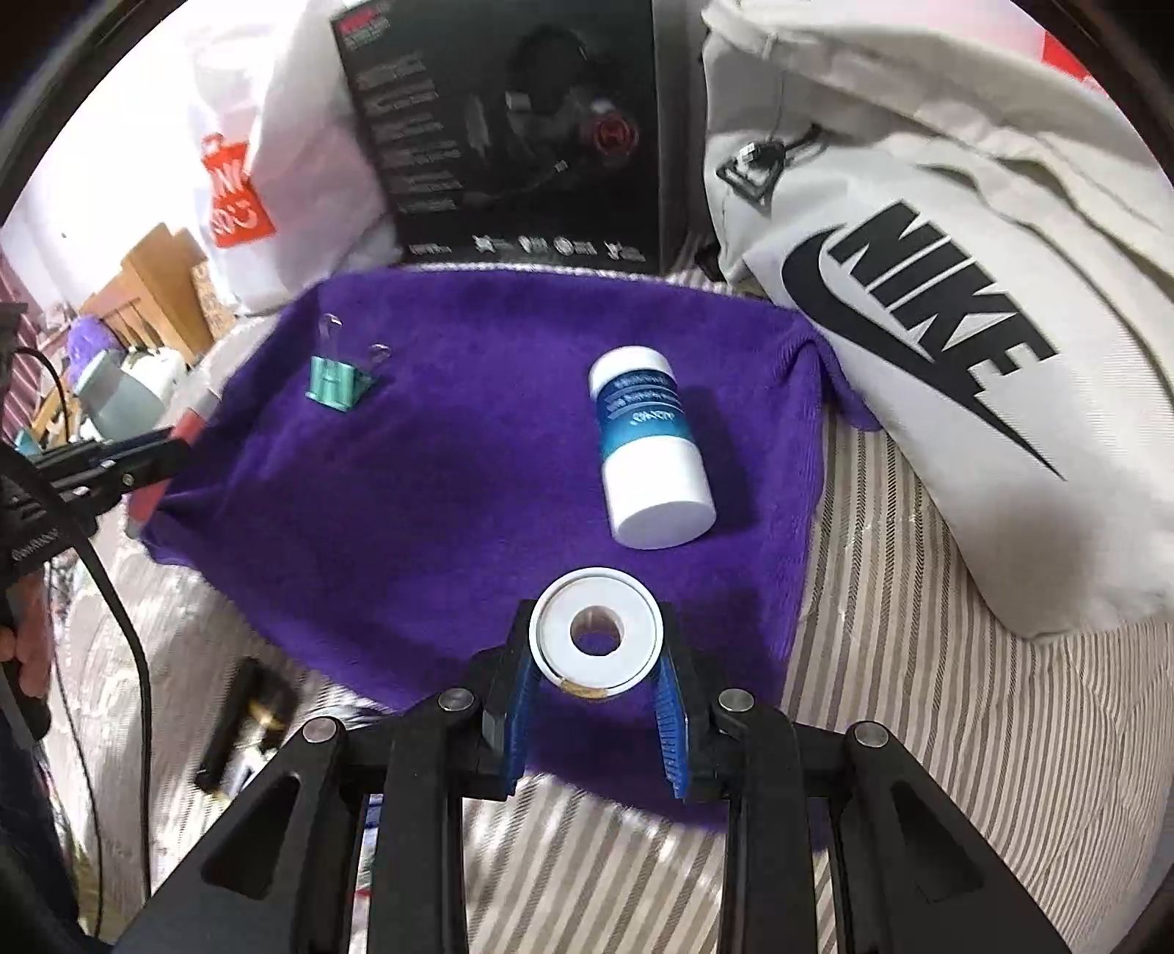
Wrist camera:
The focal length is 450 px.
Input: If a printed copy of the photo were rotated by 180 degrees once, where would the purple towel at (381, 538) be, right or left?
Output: right
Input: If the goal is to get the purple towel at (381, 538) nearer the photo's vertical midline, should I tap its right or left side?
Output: left
